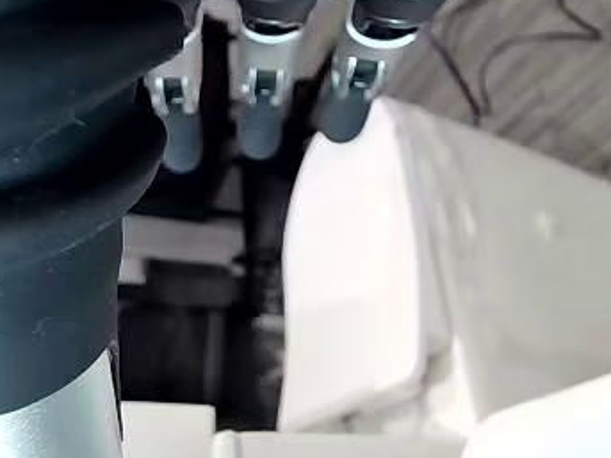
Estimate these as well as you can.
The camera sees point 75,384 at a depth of 7.2cm.
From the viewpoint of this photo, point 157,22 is 5.6cm away.
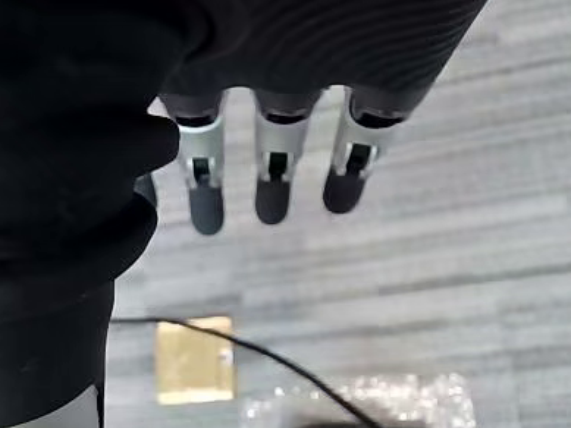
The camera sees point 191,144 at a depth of 17.2cm.
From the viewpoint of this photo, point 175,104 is 12.6cm away.
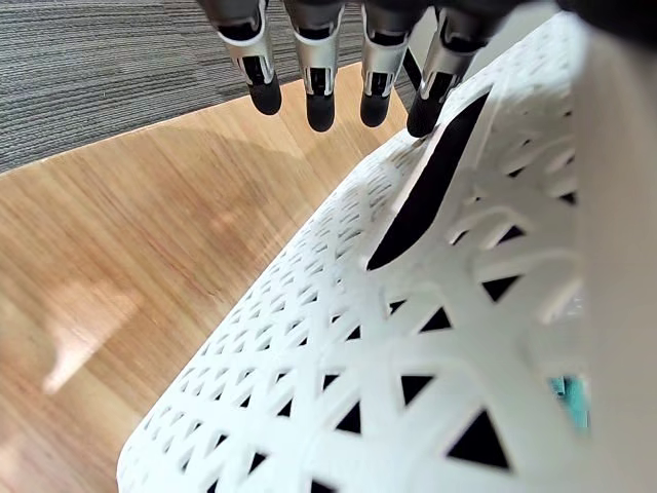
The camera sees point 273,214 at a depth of 21.8cm.
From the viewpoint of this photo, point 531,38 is 10.2cm away.
